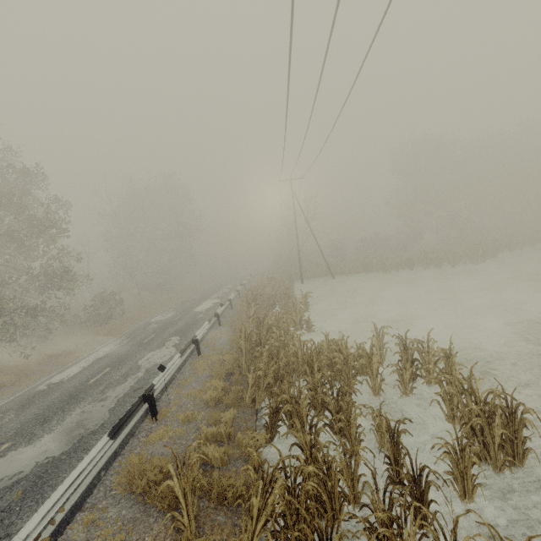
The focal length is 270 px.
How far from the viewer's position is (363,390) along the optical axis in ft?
29.5

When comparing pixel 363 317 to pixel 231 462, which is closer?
pixel 231 462

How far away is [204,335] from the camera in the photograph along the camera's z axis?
16.5m

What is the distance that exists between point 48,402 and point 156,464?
765cm

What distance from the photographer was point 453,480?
534cm

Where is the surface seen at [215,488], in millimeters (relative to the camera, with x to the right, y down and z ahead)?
(-1040, 4152, 5160)

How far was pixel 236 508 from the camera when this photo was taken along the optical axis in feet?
16.9

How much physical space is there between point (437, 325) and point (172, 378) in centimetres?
1269

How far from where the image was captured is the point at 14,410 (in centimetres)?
1038

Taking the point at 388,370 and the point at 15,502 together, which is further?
the point at 388,370

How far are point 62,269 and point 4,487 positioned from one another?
1385 cm

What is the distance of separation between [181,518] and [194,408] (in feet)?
14.0

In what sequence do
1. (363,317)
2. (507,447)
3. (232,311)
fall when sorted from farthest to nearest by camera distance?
1. (232,311)
2. (363,317)
3. (507,447)

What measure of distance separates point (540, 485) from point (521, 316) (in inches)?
405

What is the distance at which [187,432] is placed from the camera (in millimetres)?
7566

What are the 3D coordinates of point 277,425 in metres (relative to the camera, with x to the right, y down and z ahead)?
(0.18, 3.90, 6.80)

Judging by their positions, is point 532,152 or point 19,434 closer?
point 19,434

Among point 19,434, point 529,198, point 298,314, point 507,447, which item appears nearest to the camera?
point 507,447

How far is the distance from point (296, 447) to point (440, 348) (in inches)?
193

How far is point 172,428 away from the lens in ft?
25.9
